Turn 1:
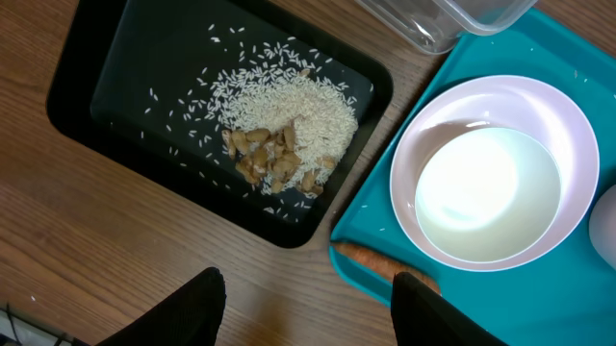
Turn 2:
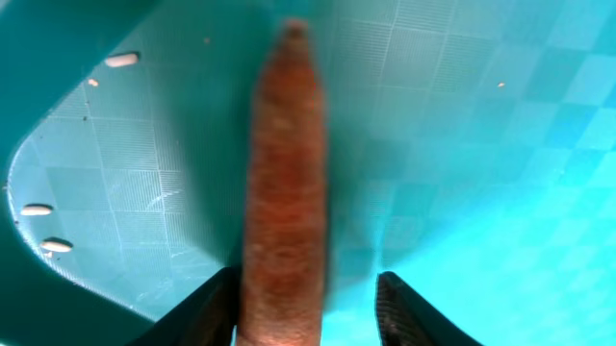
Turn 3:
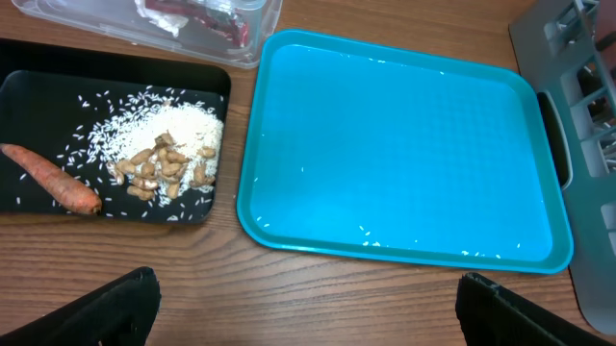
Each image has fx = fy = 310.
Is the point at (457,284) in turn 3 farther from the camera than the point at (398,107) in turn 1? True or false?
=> true
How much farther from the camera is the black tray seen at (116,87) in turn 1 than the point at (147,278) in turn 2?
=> 22.1 cm
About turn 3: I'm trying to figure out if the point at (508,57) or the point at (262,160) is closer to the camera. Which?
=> the point at (262,160)
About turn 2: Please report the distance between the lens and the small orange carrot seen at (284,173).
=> 7.0 cm
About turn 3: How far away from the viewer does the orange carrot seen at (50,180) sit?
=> 30.2 cm
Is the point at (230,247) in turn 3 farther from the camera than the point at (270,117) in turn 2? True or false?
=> true
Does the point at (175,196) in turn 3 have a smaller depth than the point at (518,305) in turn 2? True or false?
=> false
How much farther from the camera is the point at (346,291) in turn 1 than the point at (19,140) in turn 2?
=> 28.3 cm
